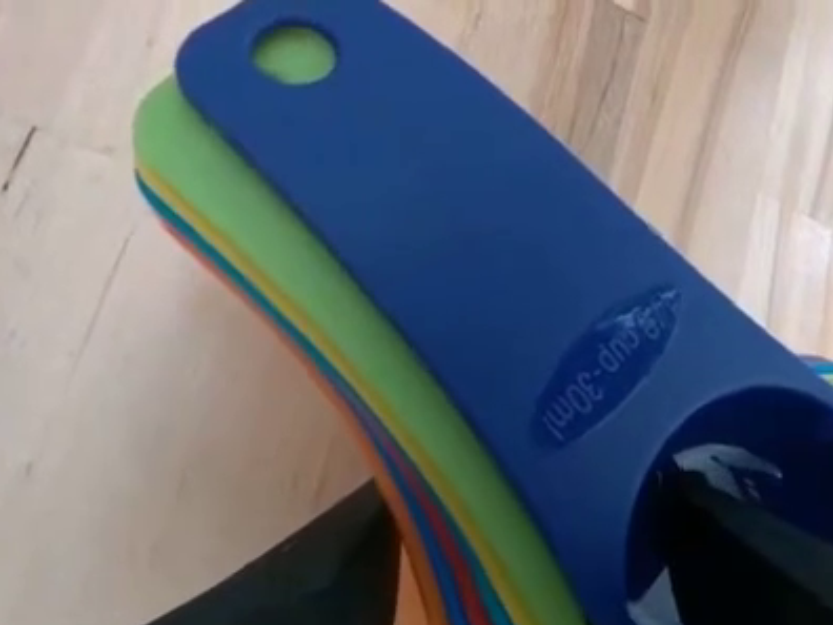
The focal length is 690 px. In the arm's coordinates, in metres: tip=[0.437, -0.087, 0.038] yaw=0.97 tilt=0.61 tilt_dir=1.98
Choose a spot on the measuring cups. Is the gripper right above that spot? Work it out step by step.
Measuring cups: at (501, 379)
Spot straight below the gripper: (536, 497)
Offset right in the picture ≈ -0.020 m
Offset up in the picture ≈ 0.013 m
Picture right, in the arm's axes = (cos(yaw), sin(yaw)) = (cos(0.97), sin(0.97)) = (0.565, 0.825)
Picture up, in the arm's axes = (-sin(yaw), cos(yaw)) = (-0.825, 0.565)
Move = offset right · picture right + offset up · picture up = -0.020 · (0.565, 0.825) + 0.013 · (-0.825, 0.565) = (-0.022, -0.009) m
Target = tip + move = (0.437, -0.087) + (-0.022, -0.009) = (0.415, -0.096) m
Distance to move = √((-0.022)² + (-0.009)²) = 0.024 m
Lined up (within 0.02 m)? 0.024 ≥ 0.02, so no
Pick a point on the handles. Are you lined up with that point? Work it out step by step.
Handles: at (356, 146)
Spot straight below the gripper: (536, 497)
Offset right in the picture ≈ -0.035 m
Offset up in the picture ≈ 0.039 m
Picture right, in the arm's axes = (cos(yaw), sin(yaw)) = (cos(0.97), sin(0.97)) = (0.565, 0.825)
Picture up, in the arm's axes = (-sin(yaw), cos(yaw)) = (-0.825, 0.565)
Move = offset right · picture right + offset up · picture up = -0.035 · (0.565, 0.825) + 0.039 · (-0.825, 0.565) = (-0.052, -0.007) m
Target = tip + move = (0.437, -0.087) + (-0.052, -0.007) = (0.385, -0.094) m
Distance to move = √((-0.052)² + (-0.007)²) = 0.052 m
Lined up (within 0.02 m)? 0.052 ≥ 0.02, so no
